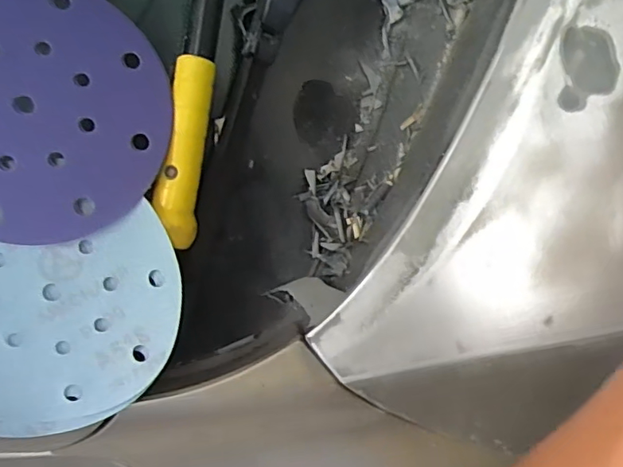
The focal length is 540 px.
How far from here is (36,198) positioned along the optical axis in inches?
11.64

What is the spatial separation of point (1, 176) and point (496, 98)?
0.276 m

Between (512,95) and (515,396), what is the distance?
18.6cm

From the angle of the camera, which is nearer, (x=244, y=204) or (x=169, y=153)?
(x=169, y=153)

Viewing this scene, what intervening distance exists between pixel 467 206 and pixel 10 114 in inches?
10.00

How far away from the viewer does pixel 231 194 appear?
0.340 metres

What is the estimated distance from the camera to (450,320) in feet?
1.050

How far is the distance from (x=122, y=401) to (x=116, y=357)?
2.6 cm

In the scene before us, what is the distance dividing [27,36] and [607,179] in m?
0.326

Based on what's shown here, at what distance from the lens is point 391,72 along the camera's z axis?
37.5cm

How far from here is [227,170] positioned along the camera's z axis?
33.8cm

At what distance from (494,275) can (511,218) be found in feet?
0.113

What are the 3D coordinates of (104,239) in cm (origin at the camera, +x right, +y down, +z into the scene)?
(-11.5, 0.3, 30.5)

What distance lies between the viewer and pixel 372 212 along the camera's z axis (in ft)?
1.234

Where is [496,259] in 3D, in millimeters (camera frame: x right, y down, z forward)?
(108, 15, 313)

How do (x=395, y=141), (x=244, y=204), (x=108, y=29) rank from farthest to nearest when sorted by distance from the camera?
(x=395, y=141), (x=244, y=204), (x=108, y=29)

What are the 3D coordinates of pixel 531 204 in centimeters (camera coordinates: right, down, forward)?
(12.6, -1.7, 30.8)

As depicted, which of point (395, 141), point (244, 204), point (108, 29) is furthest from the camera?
point (395, 141)

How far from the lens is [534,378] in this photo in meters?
0.329

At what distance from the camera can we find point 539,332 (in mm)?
313

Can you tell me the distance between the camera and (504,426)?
36.2cm

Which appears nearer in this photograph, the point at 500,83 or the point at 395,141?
the point at 500,83
